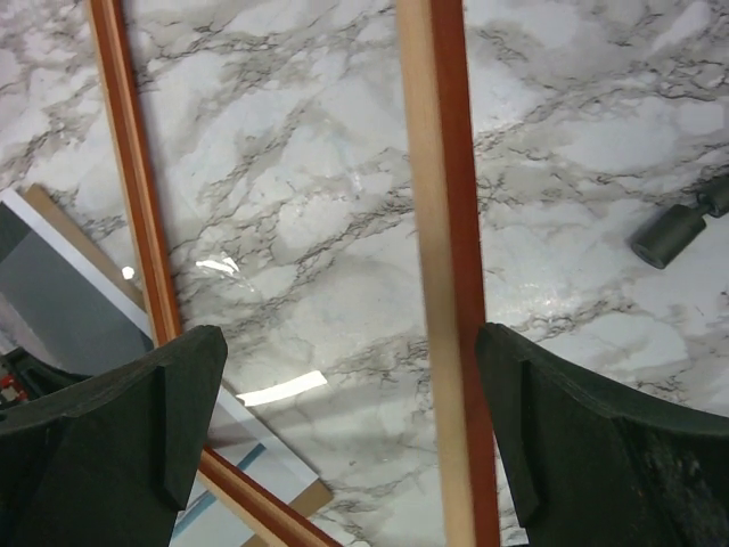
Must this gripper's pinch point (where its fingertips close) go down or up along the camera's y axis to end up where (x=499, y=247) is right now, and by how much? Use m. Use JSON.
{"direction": "up", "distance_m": 0.042}

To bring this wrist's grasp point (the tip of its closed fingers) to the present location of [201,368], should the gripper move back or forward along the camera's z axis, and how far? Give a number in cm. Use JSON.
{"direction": "back", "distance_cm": 2.1}

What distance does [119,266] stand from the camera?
414 millimetres

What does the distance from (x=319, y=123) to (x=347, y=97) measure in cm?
3.0

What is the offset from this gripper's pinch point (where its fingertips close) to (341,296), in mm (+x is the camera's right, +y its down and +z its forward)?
(-17, -2, 236)

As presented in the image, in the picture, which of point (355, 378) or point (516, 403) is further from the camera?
point (355, 378)

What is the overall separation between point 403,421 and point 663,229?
0.838ft

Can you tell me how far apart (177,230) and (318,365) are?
174 millimetres

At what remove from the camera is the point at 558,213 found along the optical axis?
34.1cm

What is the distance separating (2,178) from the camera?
0.416 meters

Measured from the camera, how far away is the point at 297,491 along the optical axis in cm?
42.9

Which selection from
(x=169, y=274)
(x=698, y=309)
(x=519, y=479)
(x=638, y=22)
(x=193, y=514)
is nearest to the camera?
(x=519, y=479)

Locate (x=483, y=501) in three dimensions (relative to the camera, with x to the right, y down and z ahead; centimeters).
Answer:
(4.4, 8.6, 16.9)

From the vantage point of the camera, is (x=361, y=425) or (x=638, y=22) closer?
(x=638, y=22)

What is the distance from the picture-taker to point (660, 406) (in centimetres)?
7.9

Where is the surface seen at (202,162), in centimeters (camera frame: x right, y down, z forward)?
(-14.1, -9.7, 38.0)

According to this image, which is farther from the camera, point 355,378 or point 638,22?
point 355,378

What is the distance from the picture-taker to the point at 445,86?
0.144m

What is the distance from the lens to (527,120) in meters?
0.331

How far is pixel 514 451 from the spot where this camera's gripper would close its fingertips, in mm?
61

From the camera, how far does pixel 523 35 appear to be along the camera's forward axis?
0.320 meters

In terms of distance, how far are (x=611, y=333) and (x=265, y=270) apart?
290 mm

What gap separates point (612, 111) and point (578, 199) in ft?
0.218

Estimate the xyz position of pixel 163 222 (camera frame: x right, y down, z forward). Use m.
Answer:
(-0.182, -0.047, 0.397)

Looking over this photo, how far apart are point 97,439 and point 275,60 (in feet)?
1.114

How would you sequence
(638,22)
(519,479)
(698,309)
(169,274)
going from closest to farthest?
(519,479)
(638,22)
(698,309)
(169,274)

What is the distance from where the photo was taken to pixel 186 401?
11.7 cm
